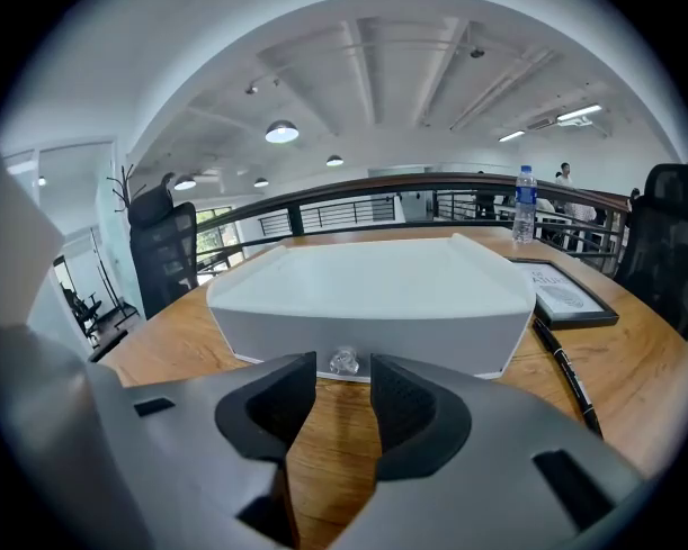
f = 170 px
Distance (the surface at <373, 208>, the surface at <313, 259>): 19.6 feet
the surface at <207, 212> or the surface at <262, 286> in front: The surface at <262, 286>
farthest of the surface at <378, 198> and the surface at <242, 353>: The surface at <378, 198>
camera distance the surface at <373, 208> minus the surface at <313, 259>: 17.7 feet
the surface at <353, 127> depth estimate: 13.0 feet
